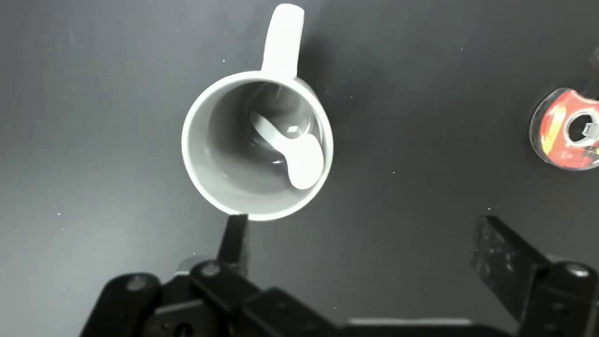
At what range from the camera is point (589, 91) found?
0.33 meters

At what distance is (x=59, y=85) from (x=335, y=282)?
1.005ft

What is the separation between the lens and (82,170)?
379 millimetres

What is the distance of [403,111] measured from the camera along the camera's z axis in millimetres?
348

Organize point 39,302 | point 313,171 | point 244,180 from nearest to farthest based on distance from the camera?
point 313,171
point 244,180
point 39,302

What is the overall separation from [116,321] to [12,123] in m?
0.36

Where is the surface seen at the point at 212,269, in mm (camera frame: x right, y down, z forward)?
(-24, 28, 113)

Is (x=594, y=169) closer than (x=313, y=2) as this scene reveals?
No

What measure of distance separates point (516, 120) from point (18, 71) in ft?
1.38

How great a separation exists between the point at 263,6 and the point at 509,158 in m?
0.24

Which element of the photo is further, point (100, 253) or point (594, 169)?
point (100, 253)

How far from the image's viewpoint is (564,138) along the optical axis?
1.081 ft

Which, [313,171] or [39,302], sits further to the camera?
[39,302]

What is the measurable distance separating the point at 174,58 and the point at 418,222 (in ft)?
0.83

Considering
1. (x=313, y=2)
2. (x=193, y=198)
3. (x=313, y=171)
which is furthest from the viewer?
(x=193, y=198)

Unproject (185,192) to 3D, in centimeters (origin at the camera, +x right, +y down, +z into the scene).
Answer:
(-10.5, 2.2, 37.9)

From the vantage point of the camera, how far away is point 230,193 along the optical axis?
25.7 cm

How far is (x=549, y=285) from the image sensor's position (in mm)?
105

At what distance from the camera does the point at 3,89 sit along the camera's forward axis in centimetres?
36.2

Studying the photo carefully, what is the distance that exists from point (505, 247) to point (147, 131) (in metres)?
0.31

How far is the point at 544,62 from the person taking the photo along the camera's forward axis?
1.087 ft

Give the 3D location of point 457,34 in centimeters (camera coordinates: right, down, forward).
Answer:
(12.2, -10.4, 33.0)

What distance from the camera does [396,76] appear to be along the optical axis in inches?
13.41
